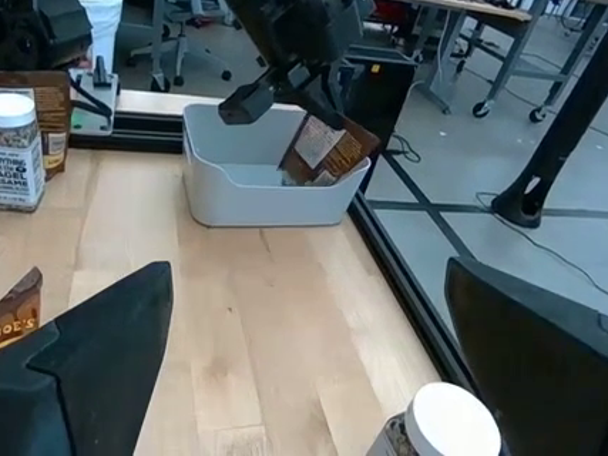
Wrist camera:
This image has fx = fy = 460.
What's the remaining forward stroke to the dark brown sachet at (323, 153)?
41.1 centimetres
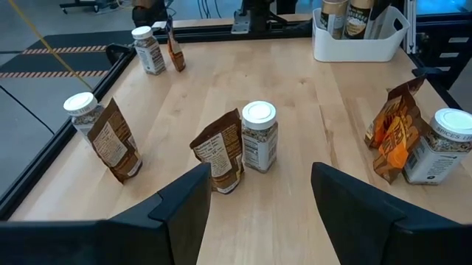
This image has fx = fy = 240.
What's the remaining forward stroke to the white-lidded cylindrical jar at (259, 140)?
20.1 centimetres
